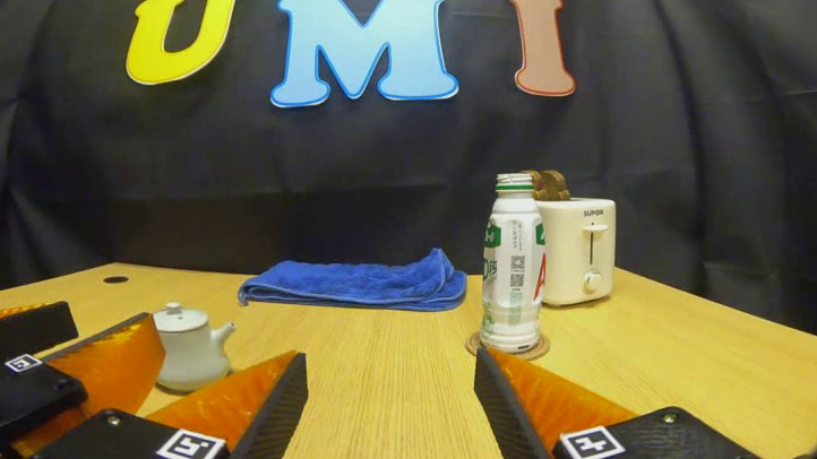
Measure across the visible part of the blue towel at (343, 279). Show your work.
Real span ≈ 37.1 cm
Endpoints: (249, 279), (464, 279)
Span in the image = 464 - 249 = 215 px
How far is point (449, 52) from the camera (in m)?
0.680
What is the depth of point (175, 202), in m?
0.720
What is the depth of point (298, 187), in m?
0.701
